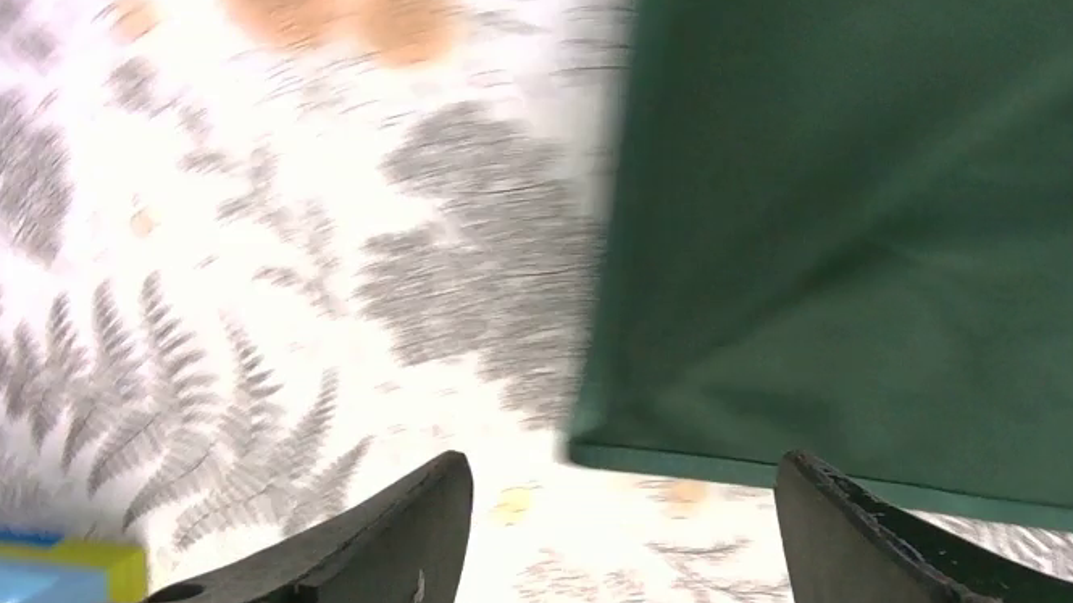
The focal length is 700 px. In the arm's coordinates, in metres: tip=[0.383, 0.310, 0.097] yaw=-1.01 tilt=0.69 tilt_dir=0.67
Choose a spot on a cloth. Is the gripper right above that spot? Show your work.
Cloth: pixel (265, 236)
Spot straight below the gripper: (650, 384)
Gap right in the picture ~ -0.133 m
Gap up in the picture ~ 0.052 m
Picture right, in the arm's axes = (cos(yaw), sin(yaw)) = (cos(-1.01), sin(-1.01)) = (0.532, -0.847)
Picture up, in the arm's axes = (-sin(yaw), cos(yaw)) = (0.847, 0.532)
Move = gap right * picture right + gap up * picture up = -0.133 * (0.532, -0.847) + 0.052 * (0.847, 0.532) = (-0.027, 0.140) m
Target = tip + move = (0.383, 0.310) + (-0.027, 0.140) = (0.356, 0.450) m
Distance to move = sqrt((-0.027)**2 + 0.140**2) = 0.143 m
Lined up (within 0.02 m)? 0.143 >= 0.02, so no
